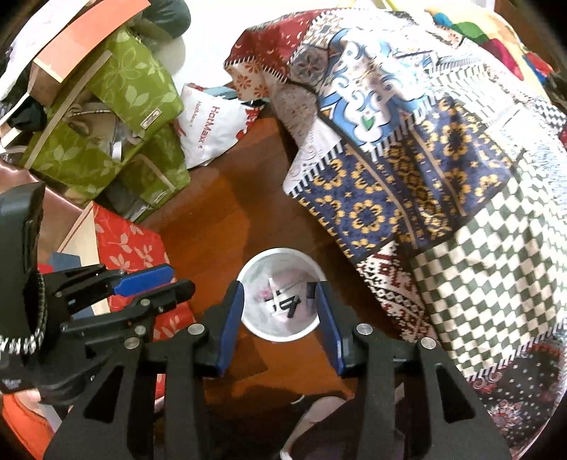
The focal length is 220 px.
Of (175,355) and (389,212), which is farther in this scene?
(389,212)

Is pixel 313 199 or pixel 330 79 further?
pixel 313 199

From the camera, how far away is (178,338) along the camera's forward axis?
2.73 inches

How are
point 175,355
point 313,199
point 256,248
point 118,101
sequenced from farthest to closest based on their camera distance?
point 256,248 → point 118,101 → point 313,199 → point 175,355

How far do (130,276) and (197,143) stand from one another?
70.1 centimetres

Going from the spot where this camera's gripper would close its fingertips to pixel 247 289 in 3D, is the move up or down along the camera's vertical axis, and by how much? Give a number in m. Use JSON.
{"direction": "down", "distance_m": 0.087}

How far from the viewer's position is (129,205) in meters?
0.723

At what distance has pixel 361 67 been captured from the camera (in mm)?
163

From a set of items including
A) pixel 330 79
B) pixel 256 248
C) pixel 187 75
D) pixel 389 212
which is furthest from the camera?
pixel 187 75

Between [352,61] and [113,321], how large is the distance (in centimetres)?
29.4

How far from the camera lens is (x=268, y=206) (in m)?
0.685

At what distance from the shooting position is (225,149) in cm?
77.8

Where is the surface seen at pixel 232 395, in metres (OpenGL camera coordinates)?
(-0.137, -0.500, -0.531)

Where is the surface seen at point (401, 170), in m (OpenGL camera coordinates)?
(0.135, 0.069, -0.201)

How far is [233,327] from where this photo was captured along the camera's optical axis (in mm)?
90

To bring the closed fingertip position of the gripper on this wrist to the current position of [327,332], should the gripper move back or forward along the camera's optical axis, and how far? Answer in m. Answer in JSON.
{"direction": "back", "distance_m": 0.044}

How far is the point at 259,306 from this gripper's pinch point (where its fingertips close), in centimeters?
44.1

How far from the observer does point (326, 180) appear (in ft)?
0.819

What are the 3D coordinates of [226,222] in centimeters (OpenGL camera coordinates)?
(-16.3, 4.0, -70.3)

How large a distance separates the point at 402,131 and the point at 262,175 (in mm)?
583

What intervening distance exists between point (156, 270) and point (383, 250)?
0.251 m

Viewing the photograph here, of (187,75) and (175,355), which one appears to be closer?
(175,355)

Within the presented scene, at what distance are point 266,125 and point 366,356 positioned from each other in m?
0.874

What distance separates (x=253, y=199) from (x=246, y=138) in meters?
0.276

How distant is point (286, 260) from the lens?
489 millimetres

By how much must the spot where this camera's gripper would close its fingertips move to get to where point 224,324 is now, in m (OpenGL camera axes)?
(-0.023, -0.001, 0.047)

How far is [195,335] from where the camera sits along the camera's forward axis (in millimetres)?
72
